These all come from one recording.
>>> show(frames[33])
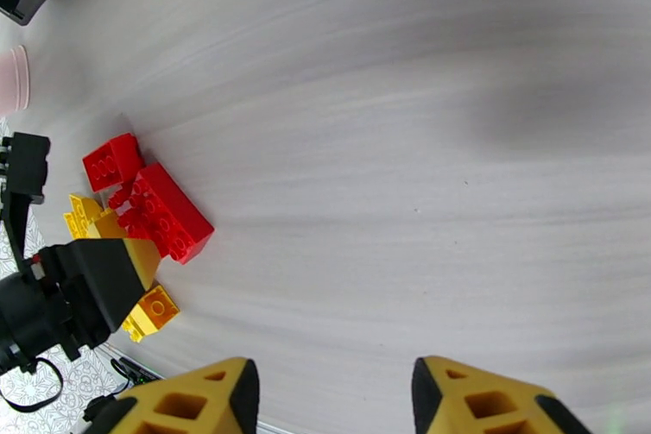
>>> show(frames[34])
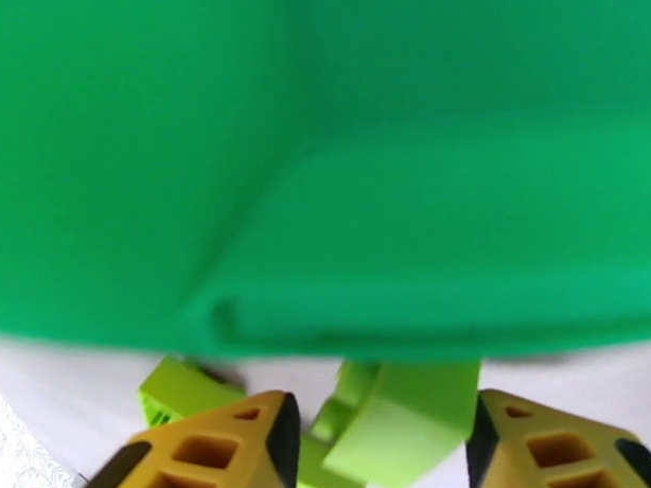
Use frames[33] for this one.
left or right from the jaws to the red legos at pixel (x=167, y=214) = Left
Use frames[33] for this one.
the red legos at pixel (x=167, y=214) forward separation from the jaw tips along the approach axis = 0.13 m
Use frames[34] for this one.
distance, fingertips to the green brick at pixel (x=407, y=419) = 0.03 m
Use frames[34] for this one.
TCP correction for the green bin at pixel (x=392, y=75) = Left by 0.00 m and up by 0.07 m
